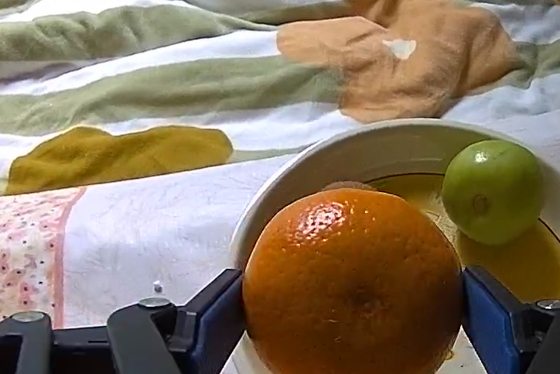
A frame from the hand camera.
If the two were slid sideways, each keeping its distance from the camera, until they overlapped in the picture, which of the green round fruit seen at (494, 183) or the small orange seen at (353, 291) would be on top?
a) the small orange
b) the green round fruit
a
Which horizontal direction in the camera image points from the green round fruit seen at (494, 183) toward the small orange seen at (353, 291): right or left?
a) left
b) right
a
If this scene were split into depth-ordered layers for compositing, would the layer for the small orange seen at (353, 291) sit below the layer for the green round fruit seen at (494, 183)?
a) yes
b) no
b
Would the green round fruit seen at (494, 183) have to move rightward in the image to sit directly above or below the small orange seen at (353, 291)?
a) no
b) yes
a
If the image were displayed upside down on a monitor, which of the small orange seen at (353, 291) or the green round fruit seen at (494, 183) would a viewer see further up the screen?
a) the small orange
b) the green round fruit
a
